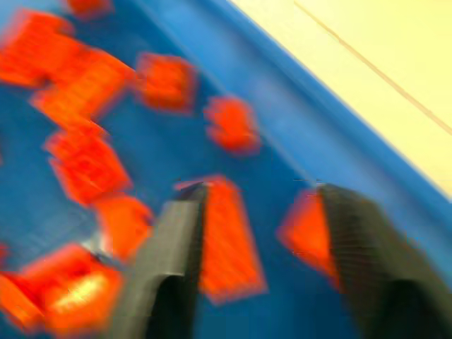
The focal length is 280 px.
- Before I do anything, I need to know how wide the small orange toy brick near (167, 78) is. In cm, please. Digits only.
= 4.0
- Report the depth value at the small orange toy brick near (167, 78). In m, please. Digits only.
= 0.191
